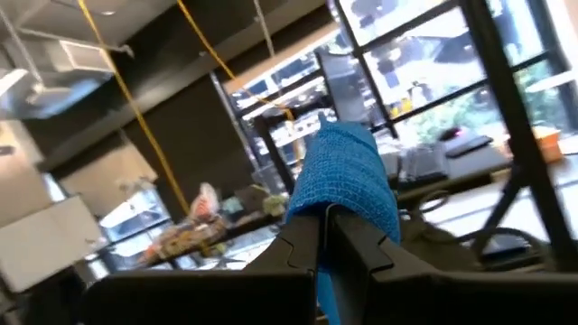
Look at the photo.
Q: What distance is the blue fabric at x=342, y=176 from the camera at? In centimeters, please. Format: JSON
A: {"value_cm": 10.5}
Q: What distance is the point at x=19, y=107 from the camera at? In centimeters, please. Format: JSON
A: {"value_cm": 322.3}
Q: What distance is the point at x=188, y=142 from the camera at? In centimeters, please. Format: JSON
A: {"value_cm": 368.4}
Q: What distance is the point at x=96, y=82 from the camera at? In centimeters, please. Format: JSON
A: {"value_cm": 344.6}
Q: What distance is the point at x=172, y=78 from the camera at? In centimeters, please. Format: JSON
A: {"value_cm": 358.5}
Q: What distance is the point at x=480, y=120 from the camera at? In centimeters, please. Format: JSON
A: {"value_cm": 312.4}
